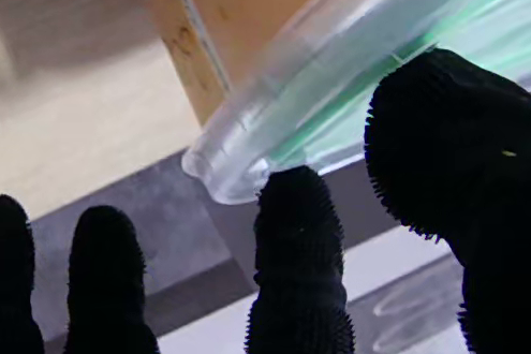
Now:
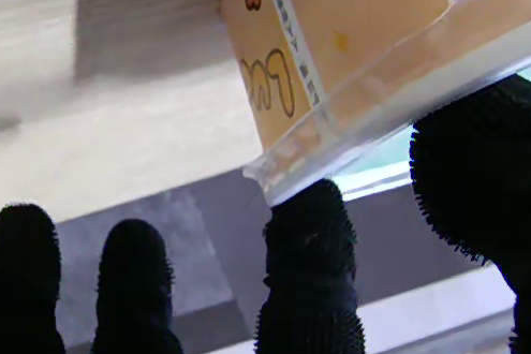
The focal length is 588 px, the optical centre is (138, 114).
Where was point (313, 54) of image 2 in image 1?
[208, 29]
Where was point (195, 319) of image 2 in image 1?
[198, 281]
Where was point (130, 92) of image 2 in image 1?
[79, 82]
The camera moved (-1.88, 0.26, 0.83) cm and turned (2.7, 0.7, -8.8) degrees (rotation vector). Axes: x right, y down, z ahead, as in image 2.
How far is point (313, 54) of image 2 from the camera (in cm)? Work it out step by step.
In image 1: (208, 29)
Lens distortion: small
With the camera's turn undone = (208, 29) rotated by (-2.7, -0.7, 8.8) degrees = (210, 68)
Parallax in x = 210 - 313 = -103 px
Pixels from centre = 210 - 138 = 72 px
Depth = (focal length * move right - pixels from centre * move ahead) / parallax = (588 * (-1.88) - 72 * 0.83) / (-103) = (-1105.44 - 59.76) / (-103) = -1165.2 / (-103) = 11.3 cm
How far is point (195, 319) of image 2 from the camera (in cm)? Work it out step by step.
In image 1: (198, 281)
Lens distortion: small
With the camera's turn undone = (198, 281) rotated by (-2.7, -0.7, 8.8) degrees = (163, 318)
Parallax in x = 163 - 195 = -32 px
Pixels from centre = 163 - 138 = 25 px
Depth = (focal length * move right - pixels from centre * move ahead) / parallax = (588 * (-1.88) - 25 * 0.83) / (-32) = (-1105.44 - 20.75) / (-32) = -1126.19 / (-32) = 35.2 cm
